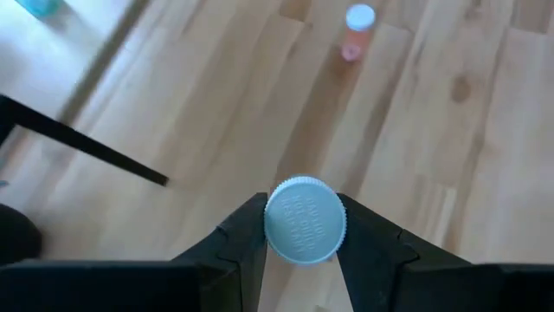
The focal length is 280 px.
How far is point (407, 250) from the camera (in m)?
0.063
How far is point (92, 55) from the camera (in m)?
0.360
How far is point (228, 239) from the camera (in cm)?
6.8
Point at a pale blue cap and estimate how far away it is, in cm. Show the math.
Position in the image: (304, 219)
Edge pixels: (305, 176), (305, 263)
Apparent span = 263 - 176 = 87 px
Real span: about 2.7 cm
Depth = focal length * real span / apparent span = 280 * 2.7 / 87 = 8.7 cm
